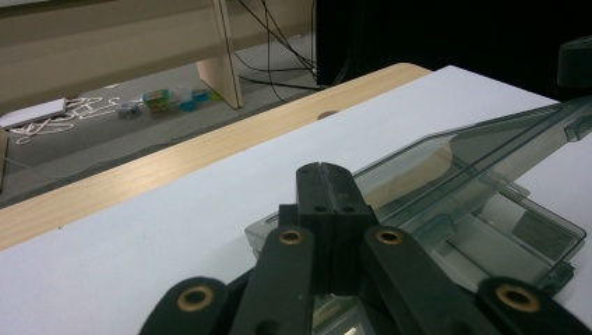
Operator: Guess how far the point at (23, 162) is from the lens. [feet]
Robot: About 4.9 ft.
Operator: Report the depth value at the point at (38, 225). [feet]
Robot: Estimated at 1.1 ft.
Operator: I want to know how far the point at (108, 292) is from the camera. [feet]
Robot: It's 0.8 ft away.
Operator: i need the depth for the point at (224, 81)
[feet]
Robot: Maybe 5.8 ft.
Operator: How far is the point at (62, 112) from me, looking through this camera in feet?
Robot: Around 6.1 ft.
